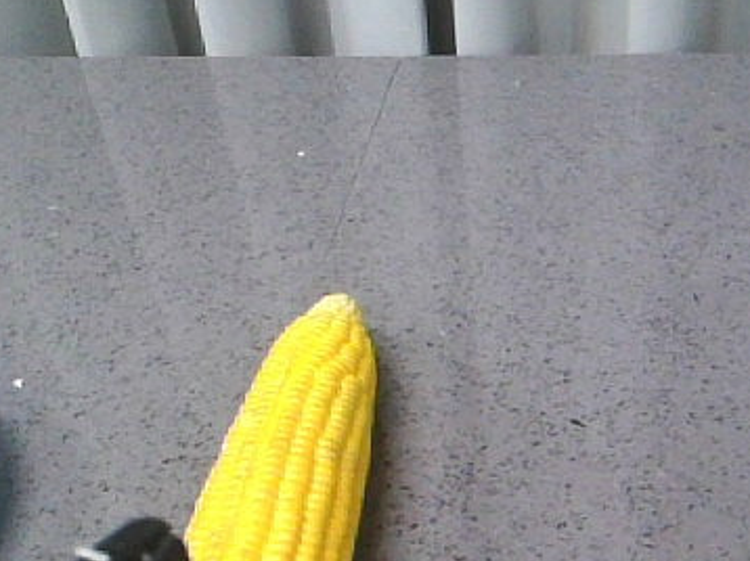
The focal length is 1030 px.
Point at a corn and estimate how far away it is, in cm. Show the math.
Location: (273, 526)
Edges: (203, 490), (358, 519)
Apparent size = √((358 − 203)² + (519 − 490)²) = 158 px
Physical size ≈ 4.8 cm
Depth = focal length × physical size ÷ apparent size = 1030 × 4.8 ÷ 158 = 31.3 cm
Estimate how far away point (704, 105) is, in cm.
61.7
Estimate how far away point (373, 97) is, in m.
0.64
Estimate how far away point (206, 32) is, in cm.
71.4
